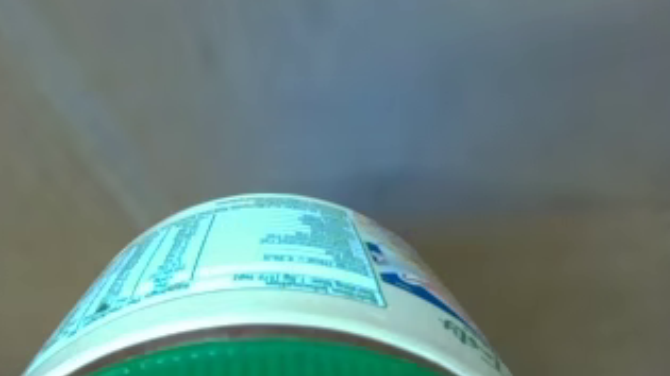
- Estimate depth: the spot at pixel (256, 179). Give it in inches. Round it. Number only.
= 7
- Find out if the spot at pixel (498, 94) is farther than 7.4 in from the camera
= No.
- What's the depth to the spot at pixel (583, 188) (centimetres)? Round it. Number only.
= 16
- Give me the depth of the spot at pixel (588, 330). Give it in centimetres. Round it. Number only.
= 21
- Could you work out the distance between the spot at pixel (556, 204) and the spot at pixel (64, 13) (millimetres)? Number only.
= 121
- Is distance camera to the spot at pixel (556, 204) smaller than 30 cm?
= Yes.
